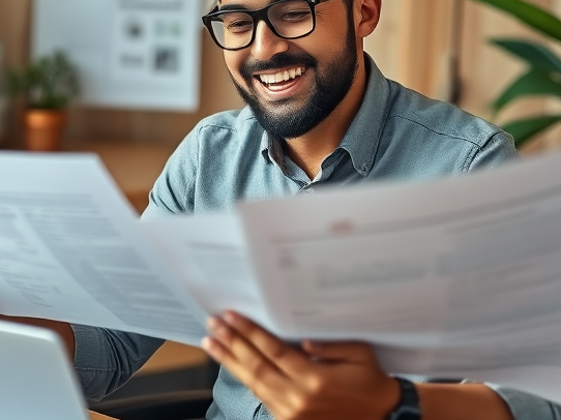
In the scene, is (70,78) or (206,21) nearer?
(206,21)

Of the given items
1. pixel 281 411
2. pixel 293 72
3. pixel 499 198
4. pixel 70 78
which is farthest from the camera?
pixel 70 78

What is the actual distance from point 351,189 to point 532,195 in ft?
0.44

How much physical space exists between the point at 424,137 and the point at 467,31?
1926 millimetres

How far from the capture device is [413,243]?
0.99 meters

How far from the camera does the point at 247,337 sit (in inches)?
44.9

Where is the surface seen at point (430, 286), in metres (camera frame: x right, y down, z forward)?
(0.11, 0.06, 1.03)

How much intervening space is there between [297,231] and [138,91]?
2525 mm

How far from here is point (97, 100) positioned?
345cm

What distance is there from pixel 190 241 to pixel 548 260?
0.27 metres

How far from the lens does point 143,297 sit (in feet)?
3.95

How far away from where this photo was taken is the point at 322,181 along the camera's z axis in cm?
173

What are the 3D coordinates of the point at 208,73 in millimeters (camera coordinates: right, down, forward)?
(-185, -351, 3493)

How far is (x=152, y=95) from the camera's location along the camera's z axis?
11.3 ft

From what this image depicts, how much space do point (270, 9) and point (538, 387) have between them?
66cm

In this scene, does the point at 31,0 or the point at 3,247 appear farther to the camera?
the point at 31,0

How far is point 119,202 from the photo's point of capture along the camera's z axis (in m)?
1.05

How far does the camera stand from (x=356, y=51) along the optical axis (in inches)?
68.7

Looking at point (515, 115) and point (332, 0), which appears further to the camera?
point (515, 115)

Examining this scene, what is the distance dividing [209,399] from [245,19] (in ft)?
1.67

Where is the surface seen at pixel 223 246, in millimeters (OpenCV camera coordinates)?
(-43, 28, 1025)

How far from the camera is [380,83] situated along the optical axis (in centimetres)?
174

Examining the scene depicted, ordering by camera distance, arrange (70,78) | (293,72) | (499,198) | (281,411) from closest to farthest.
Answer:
(499,198) < (281,411) < (293,72) < (70,78)
